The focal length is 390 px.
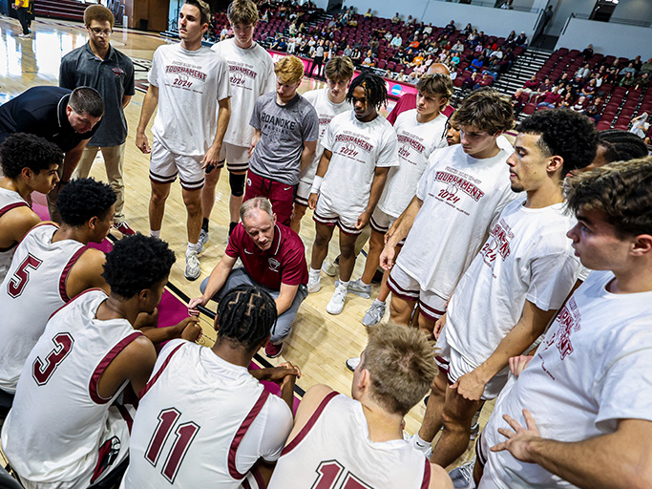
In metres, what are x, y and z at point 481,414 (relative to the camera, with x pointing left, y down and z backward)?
(-1.12, 1.22, -2.83)

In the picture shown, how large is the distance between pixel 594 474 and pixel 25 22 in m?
18.6

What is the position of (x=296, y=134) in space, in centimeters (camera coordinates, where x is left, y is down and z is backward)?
(25, -94, -338)

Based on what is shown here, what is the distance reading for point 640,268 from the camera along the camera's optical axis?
1.07 metres

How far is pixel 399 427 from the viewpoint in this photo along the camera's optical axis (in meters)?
1.27

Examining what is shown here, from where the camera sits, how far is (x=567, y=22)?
16.6 meters

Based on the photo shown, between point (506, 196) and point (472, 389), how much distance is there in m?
1.05

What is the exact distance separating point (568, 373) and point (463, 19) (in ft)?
69.9

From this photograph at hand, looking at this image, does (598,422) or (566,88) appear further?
(566,88)

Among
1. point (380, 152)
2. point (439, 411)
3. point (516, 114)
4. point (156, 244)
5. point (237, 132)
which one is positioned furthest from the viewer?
point (516, 114)

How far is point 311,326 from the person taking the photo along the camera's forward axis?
330 centimetres

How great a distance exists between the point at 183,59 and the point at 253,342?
2.75 m

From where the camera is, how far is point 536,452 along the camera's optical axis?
3.57 feet

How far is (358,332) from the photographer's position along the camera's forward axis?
3312 mm

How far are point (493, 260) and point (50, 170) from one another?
2.51 metres

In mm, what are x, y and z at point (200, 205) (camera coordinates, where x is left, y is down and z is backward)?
(1150, -355, -3624)

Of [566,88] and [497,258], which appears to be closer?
[497,258]

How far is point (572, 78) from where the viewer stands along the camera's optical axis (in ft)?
47.2

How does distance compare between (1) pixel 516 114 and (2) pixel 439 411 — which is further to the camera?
(1) pixel 516 114

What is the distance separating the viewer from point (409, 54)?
16.9 meters

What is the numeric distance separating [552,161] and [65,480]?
235 cm

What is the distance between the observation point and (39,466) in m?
1.46

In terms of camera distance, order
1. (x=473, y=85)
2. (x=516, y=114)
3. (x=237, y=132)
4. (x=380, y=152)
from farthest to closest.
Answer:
(x=473, y=85) → (x=516, y=114) → (x=237, y=132) → (x=380, y=152)
